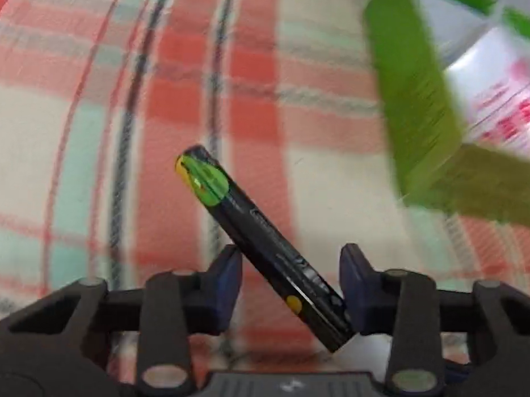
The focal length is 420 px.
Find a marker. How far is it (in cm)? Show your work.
Pixel: (279, 262)
Edges: (250, 260), (280, 233)
Span in the image = sqrt((280 - 250)^2 + (260 - 233)^2) = 40 px
True span ≈ 1.3 cm
Distance from the camera = focal length * true span / span in the image = 420 * 1.3 / 40 = 13.7 cm
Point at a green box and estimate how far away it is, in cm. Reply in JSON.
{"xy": [446, 173], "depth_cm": 22.2}
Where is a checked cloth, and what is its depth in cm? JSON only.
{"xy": [33, 68], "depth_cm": 21.0}
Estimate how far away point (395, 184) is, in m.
0.254
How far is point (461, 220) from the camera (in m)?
0.256
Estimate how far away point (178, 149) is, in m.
0.218
